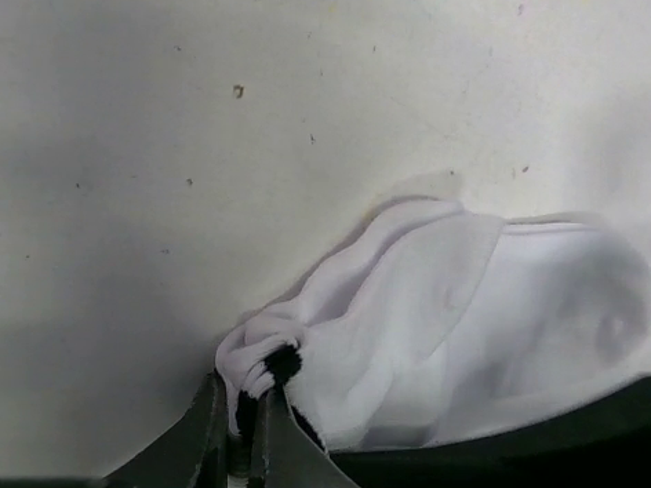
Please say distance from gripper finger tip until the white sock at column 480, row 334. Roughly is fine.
roughly 0.11 metres
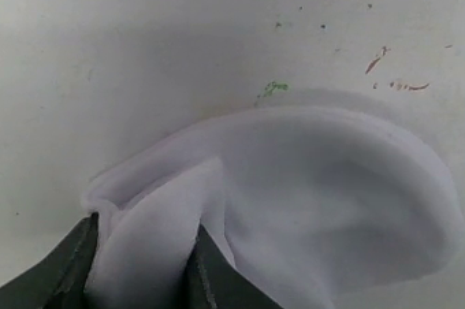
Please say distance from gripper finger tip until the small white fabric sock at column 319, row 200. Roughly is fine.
roughly 0.06 metres
